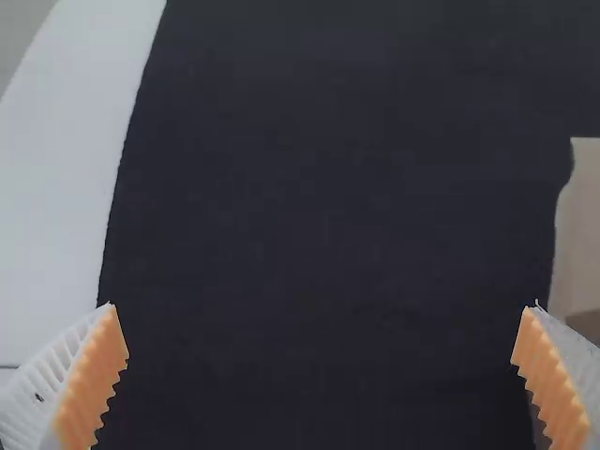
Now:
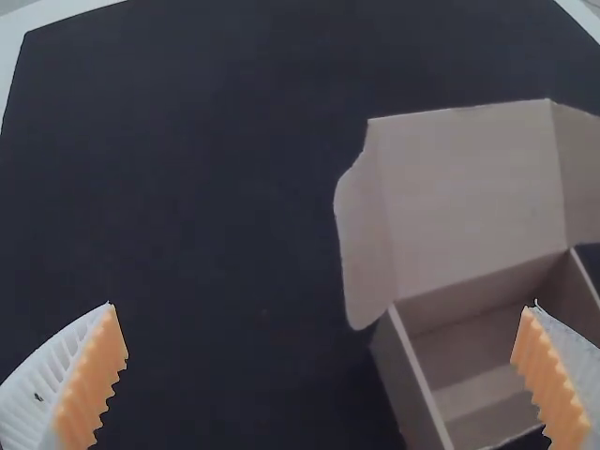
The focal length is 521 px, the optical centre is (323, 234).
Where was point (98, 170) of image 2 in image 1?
[255, 136]
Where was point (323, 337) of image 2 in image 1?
[478, 341]
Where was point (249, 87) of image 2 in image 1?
[417, 77]
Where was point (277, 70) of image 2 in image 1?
[445, 65]
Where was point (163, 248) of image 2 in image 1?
[324, 228]
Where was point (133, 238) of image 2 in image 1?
[291, 213]
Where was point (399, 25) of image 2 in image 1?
[556, 40]
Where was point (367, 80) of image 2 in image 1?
[530, 89]
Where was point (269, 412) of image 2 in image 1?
[416, 410]
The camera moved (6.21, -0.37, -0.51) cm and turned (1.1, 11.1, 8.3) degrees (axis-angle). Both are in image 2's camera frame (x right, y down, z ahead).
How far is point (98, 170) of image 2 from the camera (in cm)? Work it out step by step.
Match in image 1: (255, 136)
Lens distortion: too large to triangulate
Estimated depth ≈ 53.1 cm
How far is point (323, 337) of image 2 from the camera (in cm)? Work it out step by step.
Match in image 1: (478, 341)
Lens distortion: too large to triangulate
Estimated depth ≈ 43.7 cm
